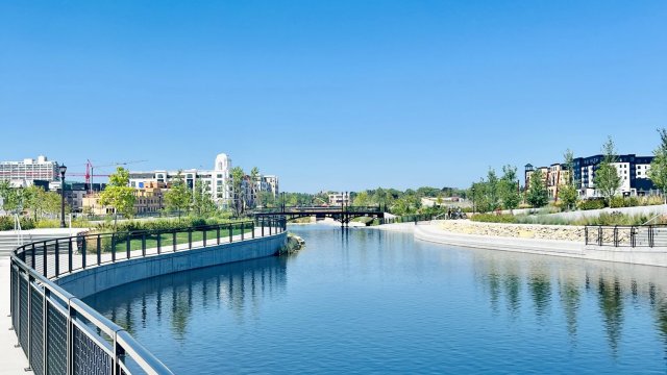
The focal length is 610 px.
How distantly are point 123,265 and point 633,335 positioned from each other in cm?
2135

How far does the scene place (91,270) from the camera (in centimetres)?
2509

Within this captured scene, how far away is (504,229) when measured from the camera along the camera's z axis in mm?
56750

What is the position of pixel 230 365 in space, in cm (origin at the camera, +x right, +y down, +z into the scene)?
(-263, 455, 1562)

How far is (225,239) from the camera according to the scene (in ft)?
134

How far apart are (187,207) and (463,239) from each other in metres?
34.7

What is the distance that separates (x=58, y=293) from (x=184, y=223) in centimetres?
4414

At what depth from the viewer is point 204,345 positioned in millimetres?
17734

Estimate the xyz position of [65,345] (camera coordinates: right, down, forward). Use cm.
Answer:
(-331, 195, 752)

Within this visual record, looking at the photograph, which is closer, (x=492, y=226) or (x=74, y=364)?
(x=74, y=364)

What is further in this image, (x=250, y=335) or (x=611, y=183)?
(x=611, y=183)

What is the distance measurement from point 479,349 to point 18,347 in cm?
1162

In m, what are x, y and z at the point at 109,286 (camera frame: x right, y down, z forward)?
(-9.89, 4.40, 27.02)

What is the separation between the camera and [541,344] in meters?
17.7

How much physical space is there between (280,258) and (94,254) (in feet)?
61.5

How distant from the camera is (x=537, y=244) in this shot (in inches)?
1853

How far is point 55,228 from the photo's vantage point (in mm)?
42000

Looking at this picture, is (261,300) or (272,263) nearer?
(261,300)

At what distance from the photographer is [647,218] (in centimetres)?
4700

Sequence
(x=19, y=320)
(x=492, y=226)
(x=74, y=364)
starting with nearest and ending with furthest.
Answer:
(x=74, y=364), (x=19, y=320), (x=492, y=226)

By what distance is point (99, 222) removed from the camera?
50.7 metres

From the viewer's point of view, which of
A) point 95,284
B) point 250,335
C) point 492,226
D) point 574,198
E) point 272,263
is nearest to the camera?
point 250,335

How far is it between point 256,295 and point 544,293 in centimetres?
1275
